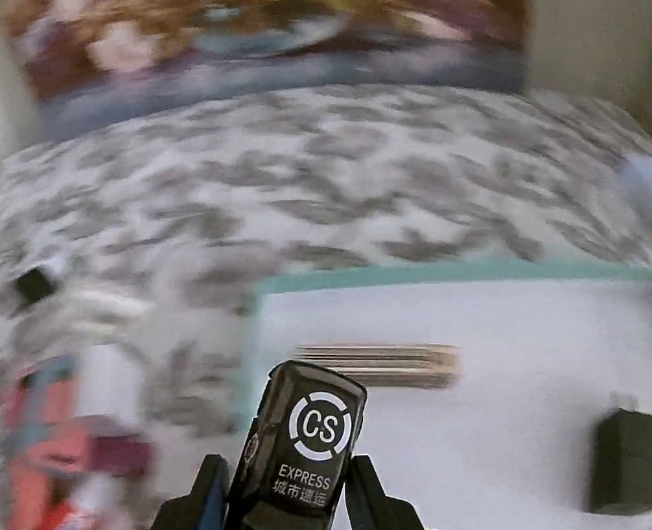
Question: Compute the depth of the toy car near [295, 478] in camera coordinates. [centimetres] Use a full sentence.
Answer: Looking through the camera, the toy car near [295, 478] is about 9.1 cm away.

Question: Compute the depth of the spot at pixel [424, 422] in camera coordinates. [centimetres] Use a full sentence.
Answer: Looking through the camera, the spot at pixel [424, 422] is about 18.6 cm away.

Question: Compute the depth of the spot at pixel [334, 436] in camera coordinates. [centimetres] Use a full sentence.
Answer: Looking through the camera, the spot at pixel [334, 436] is about 9.9 cm away.

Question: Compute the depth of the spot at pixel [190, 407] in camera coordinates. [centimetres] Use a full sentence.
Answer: Looking through the camera, the spot at pixel [190, 407] is about 20.2 cm away.

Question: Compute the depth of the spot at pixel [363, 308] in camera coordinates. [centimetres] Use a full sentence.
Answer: Looking through the camera, the spot at pixel [363, 308] is about 22.9 cm away.

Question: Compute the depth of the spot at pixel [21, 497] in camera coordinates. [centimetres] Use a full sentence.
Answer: Looking through the camera, the spot at pixel [21, 497] is about 14.2 cm away.

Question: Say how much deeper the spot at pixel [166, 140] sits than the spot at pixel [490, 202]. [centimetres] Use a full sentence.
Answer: Along the depth axis, the spot at pixel [166, 140] lies beyond the spot at pixel [490, 202] by 9.3 cm.

